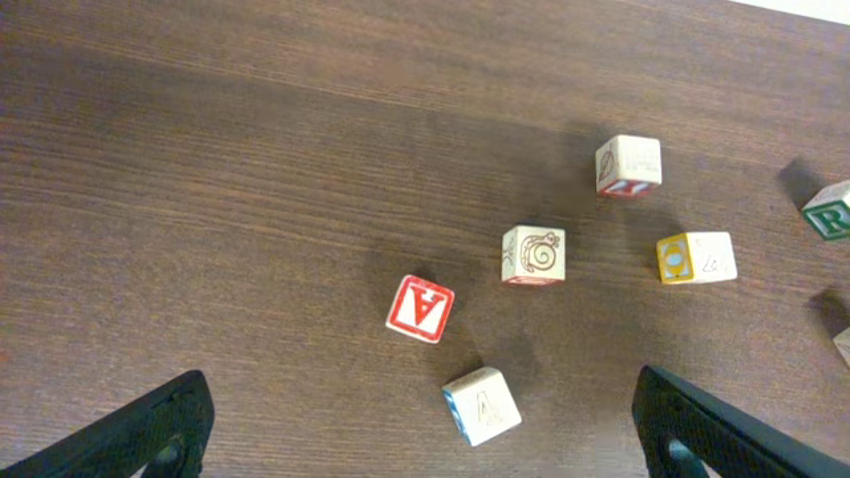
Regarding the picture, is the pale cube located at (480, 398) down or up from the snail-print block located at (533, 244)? down
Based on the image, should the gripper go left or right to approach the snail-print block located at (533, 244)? right
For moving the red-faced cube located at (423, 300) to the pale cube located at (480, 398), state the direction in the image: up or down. down
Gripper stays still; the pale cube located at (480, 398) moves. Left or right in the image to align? left
